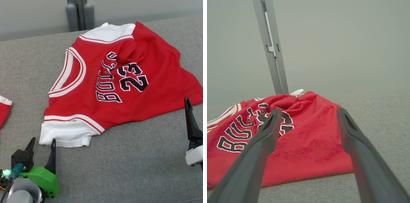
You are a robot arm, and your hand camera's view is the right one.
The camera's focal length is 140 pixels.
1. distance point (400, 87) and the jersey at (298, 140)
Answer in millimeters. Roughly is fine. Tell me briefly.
Estimated: 721 mm.
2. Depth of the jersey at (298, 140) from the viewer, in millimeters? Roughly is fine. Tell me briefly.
Depth: 243 mm.
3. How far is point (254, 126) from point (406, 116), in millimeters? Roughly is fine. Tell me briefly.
Close to 338 mm.
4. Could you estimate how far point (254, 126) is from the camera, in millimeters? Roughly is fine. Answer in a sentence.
It's 295 mm away.
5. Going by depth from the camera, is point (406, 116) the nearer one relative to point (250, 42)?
Yes.
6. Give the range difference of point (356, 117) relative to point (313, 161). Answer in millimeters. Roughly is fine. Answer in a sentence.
It's 106 mm farther away.
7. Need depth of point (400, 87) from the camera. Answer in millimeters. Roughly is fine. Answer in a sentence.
The camera is 739 mm from point (400, 87).
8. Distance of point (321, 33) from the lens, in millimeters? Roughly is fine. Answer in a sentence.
It's roughly 621 mm from the lens.
